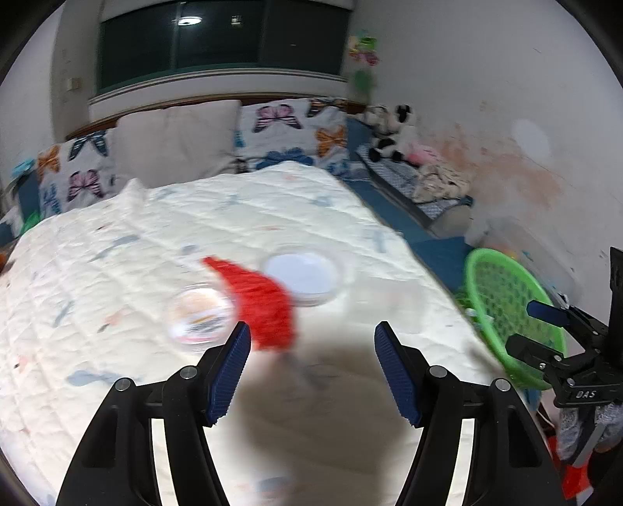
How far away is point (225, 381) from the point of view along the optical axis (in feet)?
0.255

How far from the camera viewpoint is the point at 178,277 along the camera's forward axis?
23.7 centimetres

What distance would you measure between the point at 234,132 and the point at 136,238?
0.819 meters

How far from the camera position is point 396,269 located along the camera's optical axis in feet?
0.941

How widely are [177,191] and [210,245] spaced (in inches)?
7.50

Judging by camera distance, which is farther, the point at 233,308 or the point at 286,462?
the point at 233,308

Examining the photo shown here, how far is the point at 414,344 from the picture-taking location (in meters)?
0.209

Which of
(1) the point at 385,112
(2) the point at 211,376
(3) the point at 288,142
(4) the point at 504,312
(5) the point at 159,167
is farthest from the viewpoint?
(1) the point at 385,112

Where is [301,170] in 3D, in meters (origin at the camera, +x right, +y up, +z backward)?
(-0.019, 0.201, -0.486)

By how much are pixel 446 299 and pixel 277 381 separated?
218 millimetres

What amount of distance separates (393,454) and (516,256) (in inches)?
26.41

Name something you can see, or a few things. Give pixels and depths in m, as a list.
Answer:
- quilted bed (116, 311): 0.189 m

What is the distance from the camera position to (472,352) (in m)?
0.204

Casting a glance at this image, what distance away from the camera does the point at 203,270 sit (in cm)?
25.0

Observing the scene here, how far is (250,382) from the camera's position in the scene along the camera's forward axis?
16.9cm

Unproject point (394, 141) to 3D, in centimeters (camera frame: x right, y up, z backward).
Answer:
(43.7, 64.8, -108.3)

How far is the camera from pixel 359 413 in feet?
0.522
